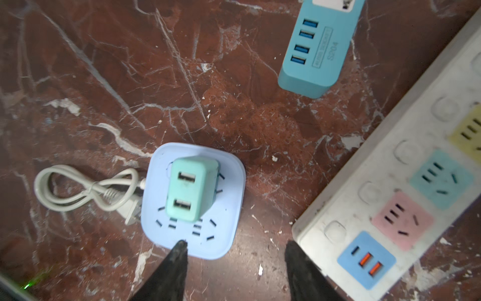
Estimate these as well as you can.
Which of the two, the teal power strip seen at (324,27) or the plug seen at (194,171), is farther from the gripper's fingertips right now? The teal power strip.
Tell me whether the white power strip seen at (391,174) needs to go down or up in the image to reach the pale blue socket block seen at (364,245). Down.
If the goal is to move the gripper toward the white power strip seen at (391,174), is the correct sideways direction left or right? Right.
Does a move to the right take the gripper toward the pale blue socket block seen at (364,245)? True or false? True.
